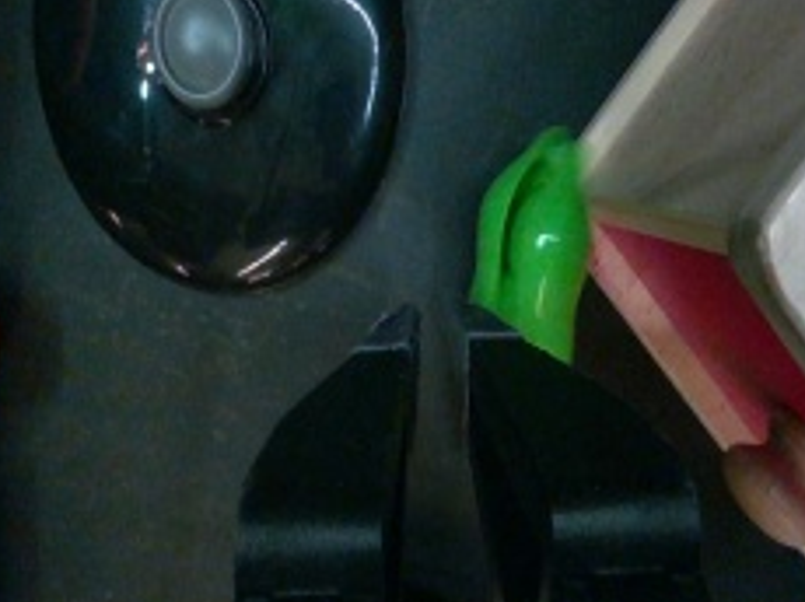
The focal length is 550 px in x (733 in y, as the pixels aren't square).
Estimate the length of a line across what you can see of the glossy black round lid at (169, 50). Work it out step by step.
True span ≈ 11.3 cm
Edge pixels: (36, 50), (400, 50)
Span in pixels = 400 - 36 = 364 px
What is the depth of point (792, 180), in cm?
8.3
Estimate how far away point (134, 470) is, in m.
0.193
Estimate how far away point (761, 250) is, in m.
0.084
